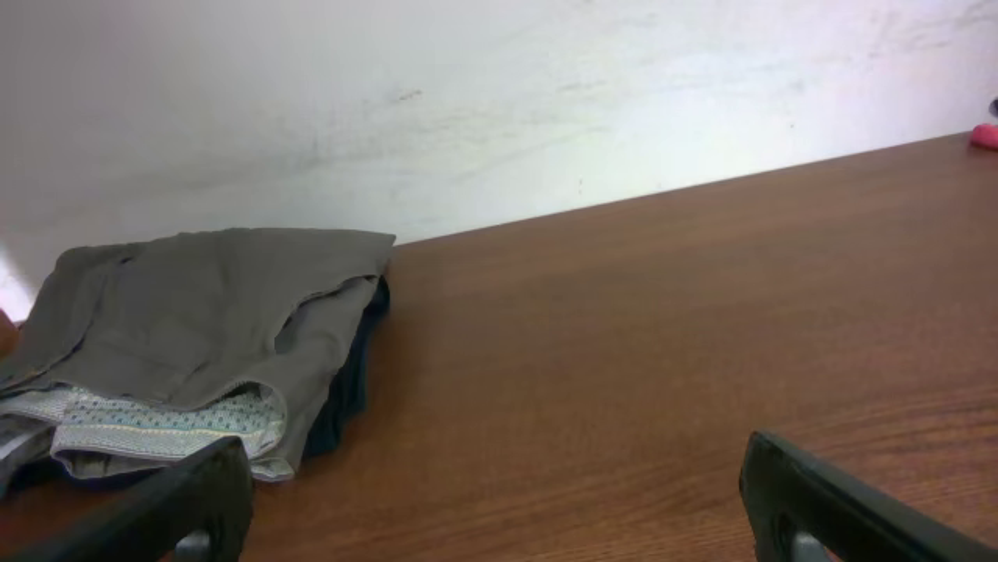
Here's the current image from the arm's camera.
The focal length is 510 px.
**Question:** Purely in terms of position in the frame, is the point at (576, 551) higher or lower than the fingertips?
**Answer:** lower

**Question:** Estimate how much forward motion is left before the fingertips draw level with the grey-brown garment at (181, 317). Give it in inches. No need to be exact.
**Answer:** about 10 inches

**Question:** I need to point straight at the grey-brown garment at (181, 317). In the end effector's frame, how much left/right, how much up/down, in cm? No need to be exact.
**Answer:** 25 centimeters left; 12 centimeters down

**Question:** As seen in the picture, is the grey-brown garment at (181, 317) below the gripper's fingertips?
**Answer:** no

